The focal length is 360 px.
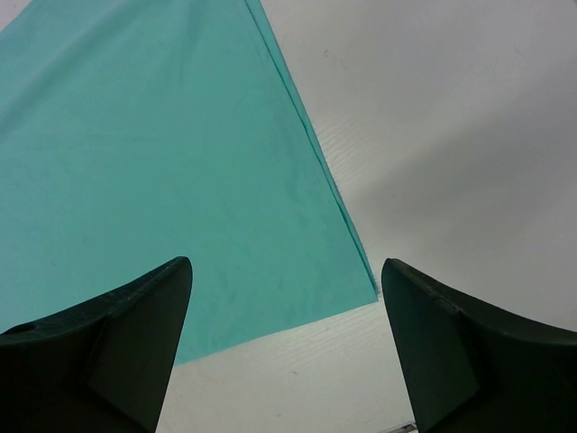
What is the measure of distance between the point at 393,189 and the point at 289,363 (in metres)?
0.211

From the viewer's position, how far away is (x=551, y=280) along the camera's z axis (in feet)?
0.984

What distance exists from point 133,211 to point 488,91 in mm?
364

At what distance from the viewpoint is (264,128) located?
1.119 feet

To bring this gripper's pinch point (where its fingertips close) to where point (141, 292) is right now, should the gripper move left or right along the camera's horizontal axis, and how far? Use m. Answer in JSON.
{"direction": "left", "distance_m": 0.039}

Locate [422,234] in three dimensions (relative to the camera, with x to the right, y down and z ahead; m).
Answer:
(0.123, 0.018, 0.321)

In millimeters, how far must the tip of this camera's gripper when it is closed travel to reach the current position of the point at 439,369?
75

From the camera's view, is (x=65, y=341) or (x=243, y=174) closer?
(x=65, y=341)

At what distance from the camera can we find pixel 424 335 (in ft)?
0.331

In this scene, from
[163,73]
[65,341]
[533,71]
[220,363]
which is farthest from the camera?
[220,363]

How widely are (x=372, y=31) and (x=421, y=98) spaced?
0.072m

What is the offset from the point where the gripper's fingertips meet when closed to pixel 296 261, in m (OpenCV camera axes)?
(0.012, 0.027, 0.205)

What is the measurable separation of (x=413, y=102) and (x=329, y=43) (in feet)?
0.298

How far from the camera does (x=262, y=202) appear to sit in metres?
0.352

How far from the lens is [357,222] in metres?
0.335

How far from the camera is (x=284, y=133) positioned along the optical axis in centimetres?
33.7

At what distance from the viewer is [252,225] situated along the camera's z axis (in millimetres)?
359

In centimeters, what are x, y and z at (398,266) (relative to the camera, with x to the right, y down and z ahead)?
(4.1, 1.9, 12.9)

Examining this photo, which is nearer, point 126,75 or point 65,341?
point 65,341

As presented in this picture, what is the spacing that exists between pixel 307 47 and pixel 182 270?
0.850ft

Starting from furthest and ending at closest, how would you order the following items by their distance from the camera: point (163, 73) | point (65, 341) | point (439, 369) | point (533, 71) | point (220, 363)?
point (220, 363), point (163, 73), point (533, 71), point (439, 369), point (65, 341)

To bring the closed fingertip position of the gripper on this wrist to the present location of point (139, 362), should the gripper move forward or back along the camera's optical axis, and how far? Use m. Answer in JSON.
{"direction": "back", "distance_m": 0.050}

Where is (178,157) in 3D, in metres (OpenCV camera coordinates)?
(-0.113, -0.060, 0.369)

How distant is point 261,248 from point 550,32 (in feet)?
0.997

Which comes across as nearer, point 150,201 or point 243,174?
point 243,174

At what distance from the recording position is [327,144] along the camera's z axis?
330mm

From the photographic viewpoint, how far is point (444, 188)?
0.310m
